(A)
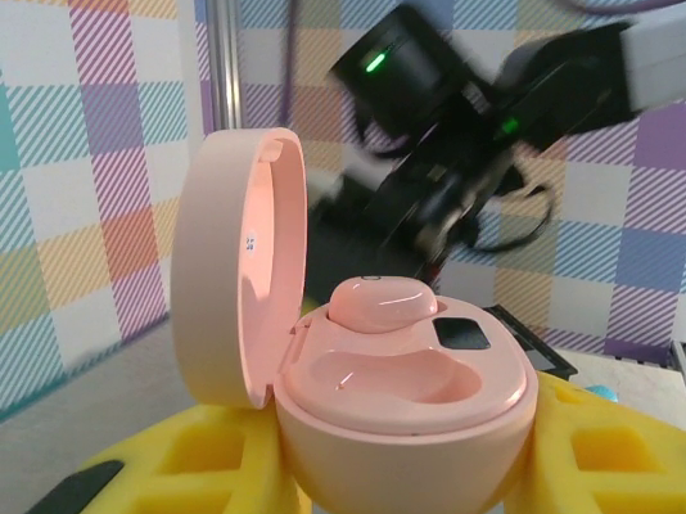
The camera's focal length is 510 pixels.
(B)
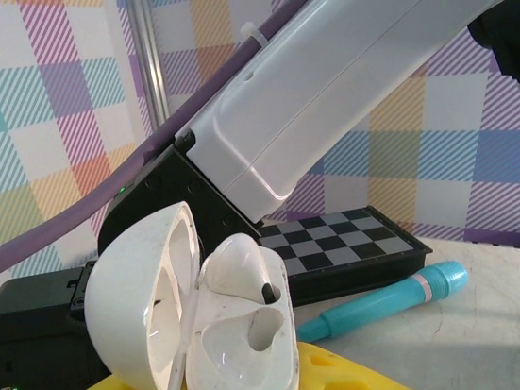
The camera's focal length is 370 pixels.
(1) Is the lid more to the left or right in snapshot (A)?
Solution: left
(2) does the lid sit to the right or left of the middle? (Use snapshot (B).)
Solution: left
